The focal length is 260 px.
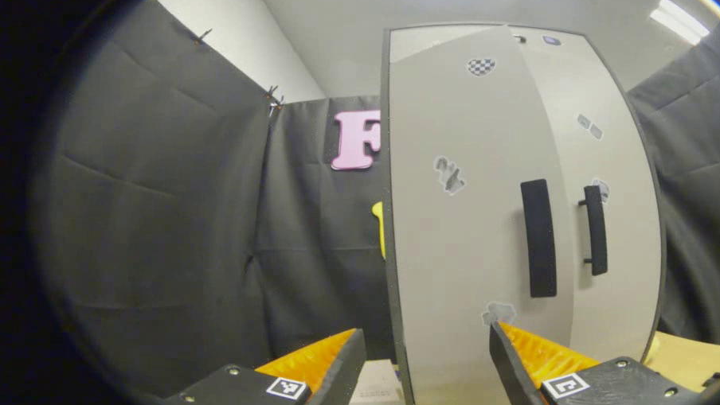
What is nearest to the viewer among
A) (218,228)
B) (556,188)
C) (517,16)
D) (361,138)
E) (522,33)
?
(556,188)

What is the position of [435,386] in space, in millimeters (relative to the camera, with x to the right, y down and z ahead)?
(103, 364, 318)

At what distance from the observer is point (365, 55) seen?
245.3cm

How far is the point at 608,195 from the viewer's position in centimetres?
26.2

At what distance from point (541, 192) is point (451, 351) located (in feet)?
0.985

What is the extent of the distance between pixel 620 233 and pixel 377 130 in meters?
1.075

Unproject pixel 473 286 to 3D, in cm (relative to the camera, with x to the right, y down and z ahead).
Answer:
(15.0, 13.3, 30.7)

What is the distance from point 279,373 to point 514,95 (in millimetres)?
407

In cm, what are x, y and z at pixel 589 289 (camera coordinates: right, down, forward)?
(33.2, 15.6, 24.3)

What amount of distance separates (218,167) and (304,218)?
45.0cm

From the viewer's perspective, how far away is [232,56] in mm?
1399

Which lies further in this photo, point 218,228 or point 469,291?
point 218,228

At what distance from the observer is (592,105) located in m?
0.303

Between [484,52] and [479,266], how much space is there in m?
0.384

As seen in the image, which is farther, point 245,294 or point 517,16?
point 517,16

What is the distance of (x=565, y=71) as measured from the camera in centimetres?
34.1

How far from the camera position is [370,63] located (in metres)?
2.579

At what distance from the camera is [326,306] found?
0.985m

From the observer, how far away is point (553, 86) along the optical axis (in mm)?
341

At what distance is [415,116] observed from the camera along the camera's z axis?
0.407m

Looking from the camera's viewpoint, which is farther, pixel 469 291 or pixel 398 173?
pixel 398 173

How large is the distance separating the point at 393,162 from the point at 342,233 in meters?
0.671

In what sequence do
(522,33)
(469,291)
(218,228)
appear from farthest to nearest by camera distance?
(218,228) → (522,33) → (469,291)
